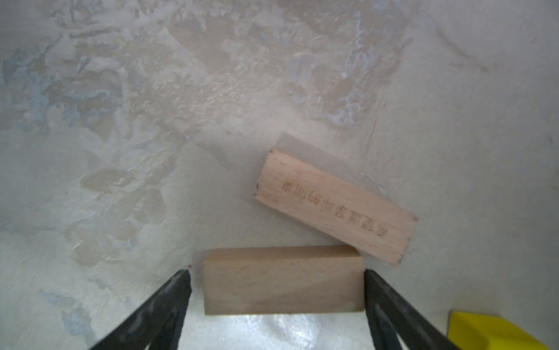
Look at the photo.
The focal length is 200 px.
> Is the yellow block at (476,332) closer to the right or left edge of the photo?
right
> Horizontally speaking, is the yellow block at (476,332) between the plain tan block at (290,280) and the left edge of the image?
no
